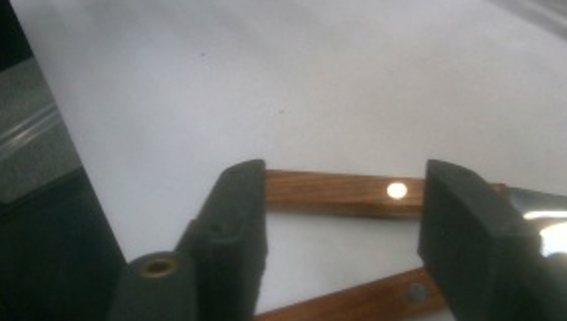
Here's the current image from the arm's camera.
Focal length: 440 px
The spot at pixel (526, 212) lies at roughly 143 millimeters from the camera.
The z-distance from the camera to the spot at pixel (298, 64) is 220 millimeters.
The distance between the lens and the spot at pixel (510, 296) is 71 millimeters.
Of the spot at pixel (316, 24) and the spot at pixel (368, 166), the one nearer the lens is the spot at pixel (368, 166).
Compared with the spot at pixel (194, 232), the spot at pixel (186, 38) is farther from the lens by 178 millimeters.
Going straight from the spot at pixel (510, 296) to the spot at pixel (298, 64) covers 168 millimeters.
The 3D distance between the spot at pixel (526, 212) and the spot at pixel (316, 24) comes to 144 millimeters.
